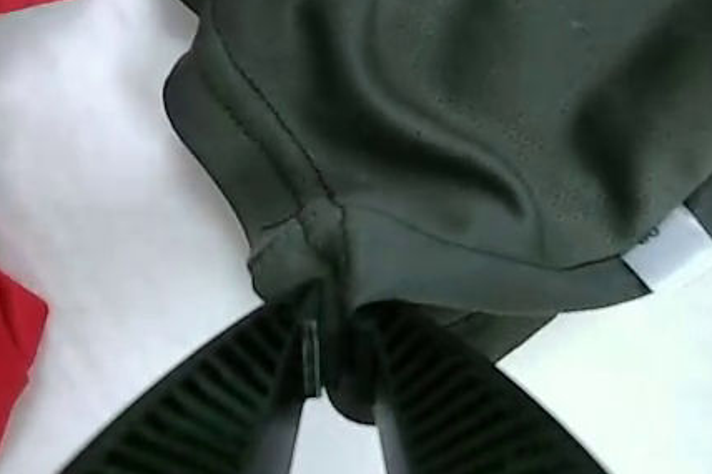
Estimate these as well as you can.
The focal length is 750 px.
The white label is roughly 1.7 centimetres across.
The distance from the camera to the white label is 16.4 centimetres.
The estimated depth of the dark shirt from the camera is 15.4 centimetres.
